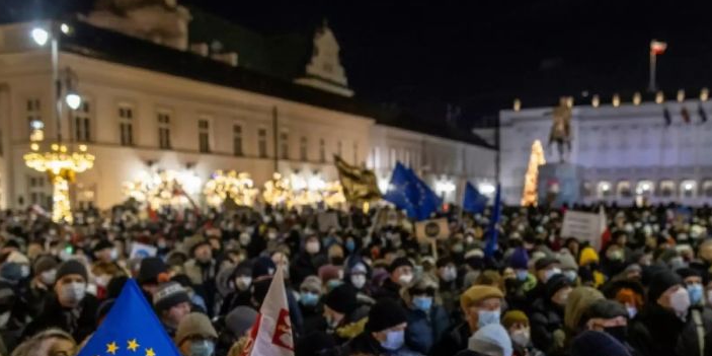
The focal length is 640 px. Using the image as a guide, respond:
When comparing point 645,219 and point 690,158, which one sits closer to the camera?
point 645,219

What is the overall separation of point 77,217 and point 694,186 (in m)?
62.5

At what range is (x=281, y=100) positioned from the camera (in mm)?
41698

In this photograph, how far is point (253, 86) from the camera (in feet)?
132

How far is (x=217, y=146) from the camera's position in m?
37.8

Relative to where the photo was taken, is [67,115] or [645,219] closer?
[645,219]

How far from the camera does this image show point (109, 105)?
30.5 metres

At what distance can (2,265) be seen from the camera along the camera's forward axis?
27.9 feet

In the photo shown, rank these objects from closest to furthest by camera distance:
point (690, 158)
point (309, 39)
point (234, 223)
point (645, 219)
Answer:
1. point (234, 223)
2. point (645, 219)
3. point (309, 39)
4. point (690, 158)

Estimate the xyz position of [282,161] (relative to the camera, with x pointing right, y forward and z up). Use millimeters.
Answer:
(-4829, 42403, 1058)

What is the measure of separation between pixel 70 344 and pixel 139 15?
41937mm

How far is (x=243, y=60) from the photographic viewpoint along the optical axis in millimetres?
54850

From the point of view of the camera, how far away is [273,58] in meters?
56.5

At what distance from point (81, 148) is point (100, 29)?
848 cm

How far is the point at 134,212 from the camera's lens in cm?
2395

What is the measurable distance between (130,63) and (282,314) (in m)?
29.7

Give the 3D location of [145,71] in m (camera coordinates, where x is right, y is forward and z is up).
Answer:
(-10.12, 31.51, 5.11)

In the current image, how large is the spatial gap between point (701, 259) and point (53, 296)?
9.46m

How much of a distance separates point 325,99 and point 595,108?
35968mm

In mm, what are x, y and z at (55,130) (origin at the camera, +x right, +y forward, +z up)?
(-12875, 28236, 2035)

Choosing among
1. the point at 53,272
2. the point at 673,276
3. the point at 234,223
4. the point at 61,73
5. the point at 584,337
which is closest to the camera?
the point at 584,337

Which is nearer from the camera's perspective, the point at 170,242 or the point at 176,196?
the point at 170,242

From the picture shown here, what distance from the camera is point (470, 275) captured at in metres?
7.29
